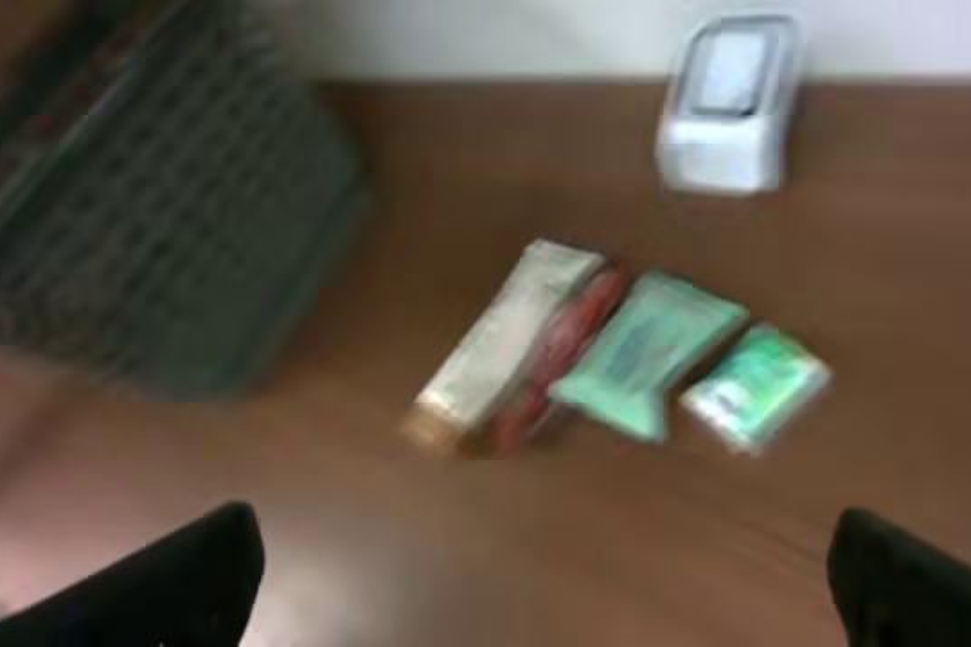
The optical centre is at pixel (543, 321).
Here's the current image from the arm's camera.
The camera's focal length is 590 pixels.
Give me the position of the teal packet, taking the gripper's closed fingertip point as the reference, in m along the camera axes (x right, y down, z forward).
(0.078, -0.013, 0.336)
Suppose the fingertips of the gripper sit at the origin. Along the camera axes, x right, y down, z forward, where is the tube, in m?
(-0.033, -0.017, 0.407)
